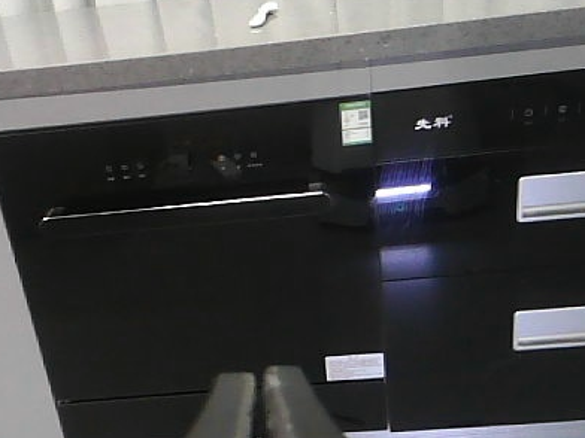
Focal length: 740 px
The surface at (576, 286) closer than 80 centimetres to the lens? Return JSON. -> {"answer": false}
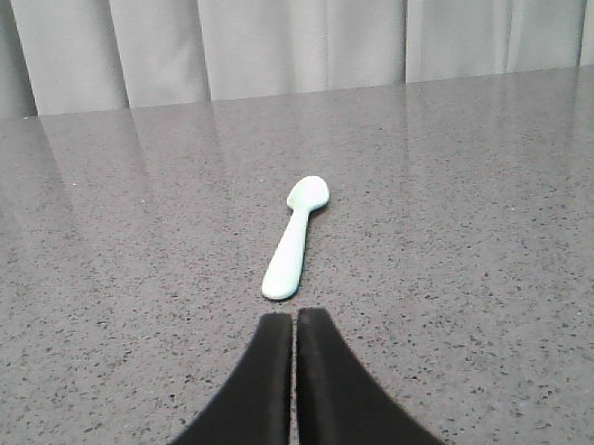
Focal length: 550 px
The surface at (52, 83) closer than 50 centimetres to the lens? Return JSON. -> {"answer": false}
